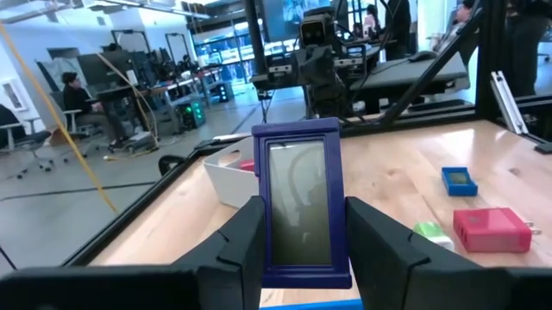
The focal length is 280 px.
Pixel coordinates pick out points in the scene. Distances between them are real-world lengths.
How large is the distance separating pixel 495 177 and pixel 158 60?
538.9 cm

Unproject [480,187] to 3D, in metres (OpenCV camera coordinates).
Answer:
(0.297, 0.043, 0.405)

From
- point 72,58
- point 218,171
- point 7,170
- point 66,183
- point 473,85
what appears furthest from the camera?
point 72,58

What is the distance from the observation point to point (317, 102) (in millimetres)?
696

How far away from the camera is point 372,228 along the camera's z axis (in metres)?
0.08

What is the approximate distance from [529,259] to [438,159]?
25.4 cm

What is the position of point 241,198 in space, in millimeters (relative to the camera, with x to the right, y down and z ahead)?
(-59, 66, 453)

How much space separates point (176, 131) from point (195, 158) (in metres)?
4.44

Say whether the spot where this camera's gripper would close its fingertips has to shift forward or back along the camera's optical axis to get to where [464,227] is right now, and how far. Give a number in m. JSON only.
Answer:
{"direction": "forward", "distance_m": 0.192}

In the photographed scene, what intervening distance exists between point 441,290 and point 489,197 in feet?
1.38

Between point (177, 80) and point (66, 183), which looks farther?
point (177, 80)

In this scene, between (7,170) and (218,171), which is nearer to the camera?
(218,171)

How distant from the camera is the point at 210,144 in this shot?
82.0 centimetres

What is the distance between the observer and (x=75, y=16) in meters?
4.82

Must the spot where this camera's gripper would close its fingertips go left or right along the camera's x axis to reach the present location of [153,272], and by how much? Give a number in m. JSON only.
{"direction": "left", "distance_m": 0.026}

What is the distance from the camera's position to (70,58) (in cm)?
484.0

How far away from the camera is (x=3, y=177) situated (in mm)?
4330

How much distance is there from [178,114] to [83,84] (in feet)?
4.94

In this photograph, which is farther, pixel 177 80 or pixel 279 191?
pixel 177 80

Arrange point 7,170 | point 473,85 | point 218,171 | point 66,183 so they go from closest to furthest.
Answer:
1. point 218,171
2. point 473,85
3. point 66,183
4. point 7,170

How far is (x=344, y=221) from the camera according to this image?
10.0 cm

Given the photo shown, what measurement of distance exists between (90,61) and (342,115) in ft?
15.27

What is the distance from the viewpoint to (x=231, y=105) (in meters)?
5.61

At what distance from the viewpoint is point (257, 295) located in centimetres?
8.4

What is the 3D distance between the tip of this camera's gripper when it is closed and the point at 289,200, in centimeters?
0.7

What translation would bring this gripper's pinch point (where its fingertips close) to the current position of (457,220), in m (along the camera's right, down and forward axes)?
(0.196, 0.053, 0.208)

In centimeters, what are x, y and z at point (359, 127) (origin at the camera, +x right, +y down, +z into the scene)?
(20.4, -7.6, 70.5)
